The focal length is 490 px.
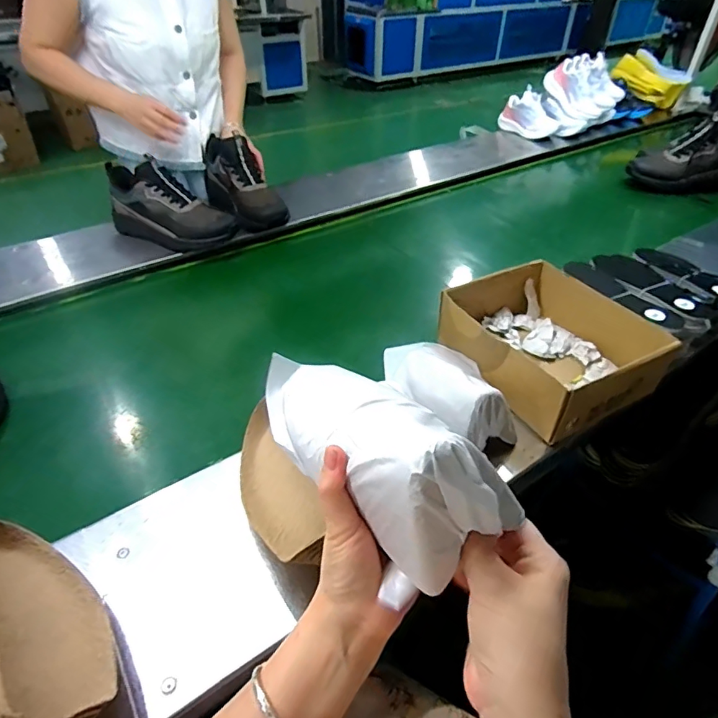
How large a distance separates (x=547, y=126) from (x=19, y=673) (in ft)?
5.866

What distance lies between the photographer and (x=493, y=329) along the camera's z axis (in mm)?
812

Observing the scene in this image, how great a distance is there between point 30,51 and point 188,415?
2.727 ft

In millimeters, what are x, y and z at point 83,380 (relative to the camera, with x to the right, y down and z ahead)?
(-448, 35, 795)

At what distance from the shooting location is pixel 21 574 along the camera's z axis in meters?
0.458

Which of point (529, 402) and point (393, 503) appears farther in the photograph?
point (529, 402)

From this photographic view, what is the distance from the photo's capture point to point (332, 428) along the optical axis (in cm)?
35.1

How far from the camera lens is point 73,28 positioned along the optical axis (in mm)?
1006

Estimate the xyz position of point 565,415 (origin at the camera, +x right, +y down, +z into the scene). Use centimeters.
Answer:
(25.6, 7.0, 60.6)

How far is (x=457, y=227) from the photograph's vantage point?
1205 mm

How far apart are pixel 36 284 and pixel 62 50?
1.630 ft

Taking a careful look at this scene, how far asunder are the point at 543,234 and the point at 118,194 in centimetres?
96.5

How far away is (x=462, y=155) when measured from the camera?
1485 mm

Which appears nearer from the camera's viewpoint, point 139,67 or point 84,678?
point 84,678

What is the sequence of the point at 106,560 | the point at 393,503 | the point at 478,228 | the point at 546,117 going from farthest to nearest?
1. the point at 546,117
2. the point at 478,228
3. the point at 106,560
4. the point at 393,503

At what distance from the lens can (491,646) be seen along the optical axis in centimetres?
25.8

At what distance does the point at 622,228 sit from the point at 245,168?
0.917 meters

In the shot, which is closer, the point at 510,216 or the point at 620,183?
the point at 510,216

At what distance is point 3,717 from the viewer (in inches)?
13.28

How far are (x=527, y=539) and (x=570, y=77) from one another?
1.713 m

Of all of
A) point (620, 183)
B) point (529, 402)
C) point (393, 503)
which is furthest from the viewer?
point (620, 183)

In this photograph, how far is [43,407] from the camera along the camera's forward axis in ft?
2.441

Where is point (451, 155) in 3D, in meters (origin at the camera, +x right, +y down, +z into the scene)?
(0.275, -0.607, 1.464)
